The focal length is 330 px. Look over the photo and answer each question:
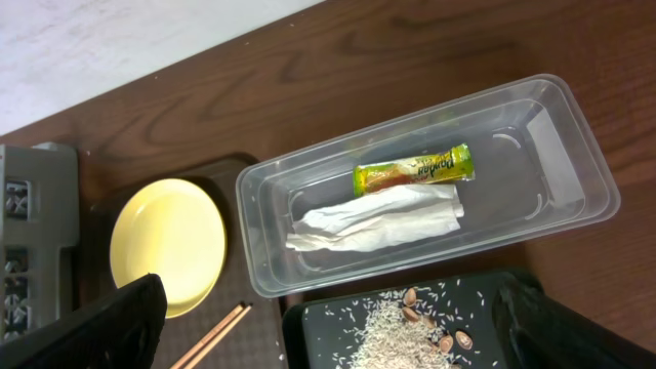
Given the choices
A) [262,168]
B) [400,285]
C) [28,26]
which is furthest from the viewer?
[28,26]

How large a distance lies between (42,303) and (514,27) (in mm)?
708

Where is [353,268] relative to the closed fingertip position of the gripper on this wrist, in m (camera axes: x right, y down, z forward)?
(0.033, 0.064, 0.291)

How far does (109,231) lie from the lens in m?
0.504

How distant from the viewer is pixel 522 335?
0.267ft

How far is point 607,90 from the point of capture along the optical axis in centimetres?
35.4

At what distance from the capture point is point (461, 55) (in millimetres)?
404

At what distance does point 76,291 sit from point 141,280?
1.782ft

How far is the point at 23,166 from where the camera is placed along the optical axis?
18.50 inches

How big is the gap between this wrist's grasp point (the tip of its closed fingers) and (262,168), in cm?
26.8

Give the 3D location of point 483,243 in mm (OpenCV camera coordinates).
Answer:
(168, 64, 351)

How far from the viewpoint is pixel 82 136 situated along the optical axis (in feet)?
1.824

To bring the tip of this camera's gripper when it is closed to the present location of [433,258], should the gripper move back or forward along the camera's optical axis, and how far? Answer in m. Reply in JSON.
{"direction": "forward", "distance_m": 0.264}

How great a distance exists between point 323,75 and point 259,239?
0.235 metres

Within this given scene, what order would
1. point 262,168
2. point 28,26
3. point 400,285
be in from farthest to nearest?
point 28,26 → point 400,285 → point 262,168

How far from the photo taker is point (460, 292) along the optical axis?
35.9cm

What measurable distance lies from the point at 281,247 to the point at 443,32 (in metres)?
0.335

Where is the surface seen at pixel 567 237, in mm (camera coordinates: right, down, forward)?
(251, 56, 342)

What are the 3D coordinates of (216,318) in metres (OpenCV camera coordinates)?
(-0.141, 0.176, 0.432)

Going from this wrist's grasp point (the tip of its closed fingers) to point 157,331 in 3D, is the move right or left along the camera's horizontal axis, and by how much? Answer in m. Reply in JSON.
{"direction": "left", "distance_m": 0.047}

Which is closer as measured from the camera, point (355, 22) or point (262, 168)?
point (262, 168)

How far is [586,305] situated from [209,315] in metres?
0.429

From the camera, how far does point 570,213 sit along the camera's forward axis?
0.322 meters

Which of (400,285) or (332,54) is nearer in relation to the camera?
(400,285)

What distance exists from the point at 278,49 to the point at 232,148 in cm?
15.6

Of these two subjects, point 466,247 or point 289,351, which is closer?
point 466,247

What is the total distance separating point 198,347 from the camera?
0.431 metres
